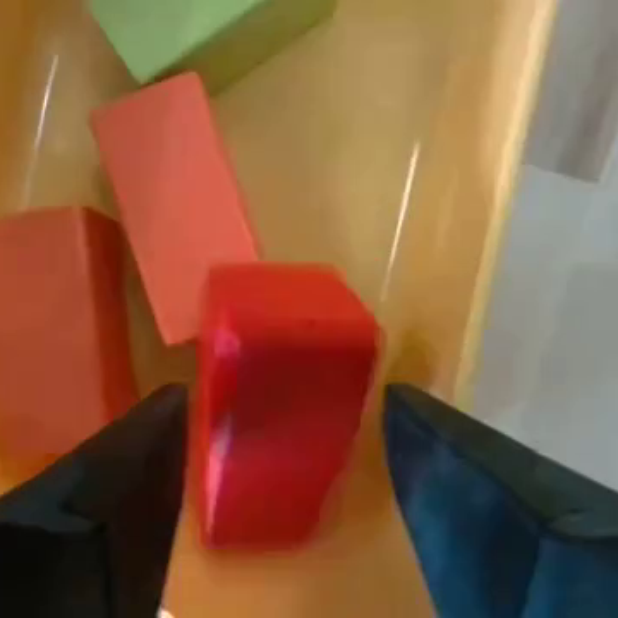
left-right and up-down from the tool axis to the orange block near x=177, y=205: Left: 2 centimetres / up: 4 centimetres
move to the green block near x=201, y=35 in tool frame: Left: 2 centimetres / up: 7 centimetres / forward: 5 centimetres
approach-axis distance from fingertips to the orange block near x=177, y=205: 3 centimetres
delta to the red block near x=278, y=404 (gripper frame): Left: 0 centimetres / up: 1 centimetre / back: 1 centimetre
